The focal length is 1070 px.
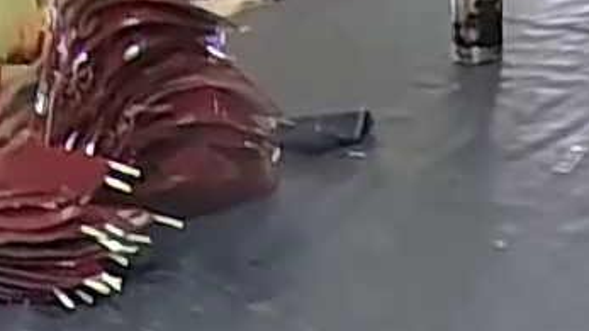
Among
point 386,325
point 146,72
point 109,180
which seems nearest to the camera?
point 386,325

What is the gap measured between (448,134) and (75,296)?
42.1 cm

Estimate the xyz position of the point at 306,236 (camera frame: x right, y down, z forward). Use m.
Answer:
(0.010, 0.061, 0.912)

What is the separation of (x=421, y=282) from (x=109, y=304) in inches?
9.40

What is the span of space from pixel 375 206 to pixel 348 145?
151 millimetres

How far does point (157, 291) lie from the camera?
0.840 meters

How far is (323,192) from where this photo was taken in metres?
0.987

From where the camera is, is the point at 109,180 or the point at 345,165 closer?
the point at 109,180

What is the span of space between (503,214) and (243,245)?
22.1cm

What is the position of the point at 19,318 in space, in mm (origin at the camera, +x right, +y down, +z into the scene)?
(-210, 117, 828)

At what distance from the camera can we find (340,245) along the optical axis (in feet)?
2.898

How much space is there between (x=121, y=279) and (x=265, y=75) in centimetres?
57.2

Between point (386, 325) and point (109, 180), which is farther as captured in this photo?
point (109, 180)

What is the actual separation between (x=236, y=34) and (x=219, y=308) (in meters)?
0.308

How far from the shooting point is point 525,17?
141.9 centimetres

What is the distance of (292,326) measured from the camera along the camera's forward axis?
30.61 inches

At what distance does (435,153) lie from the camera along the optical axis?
3.363 feet

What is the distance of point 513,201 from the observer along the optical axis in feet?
3.047

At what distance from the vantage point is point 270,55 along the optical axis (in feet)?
4.400

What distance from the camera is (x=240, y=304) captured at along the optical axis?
0.822 m

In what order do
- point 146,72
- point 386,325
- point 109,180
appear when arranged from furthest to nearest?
point 146,72 → point 109,180 → point 386,325

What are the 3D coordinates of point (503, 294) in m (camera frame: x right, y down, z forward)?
(0.154, 0.095, 0.780)
